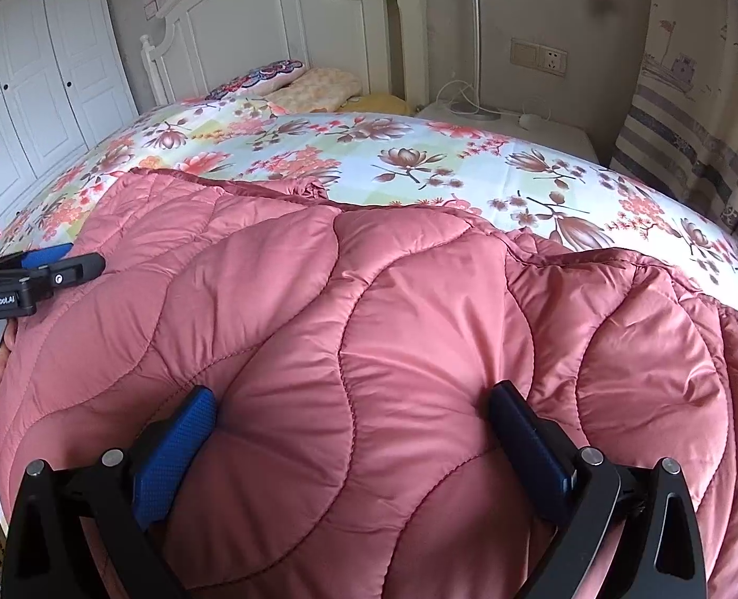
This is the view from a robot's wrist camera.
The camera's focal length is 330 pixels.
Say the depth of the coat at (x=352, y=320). 11.6 centimetres
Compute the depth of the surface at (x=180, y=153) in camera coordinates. 37.1 centimetres
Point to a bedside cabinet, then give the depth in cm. (x=510, y=125), 73.5 centimetres
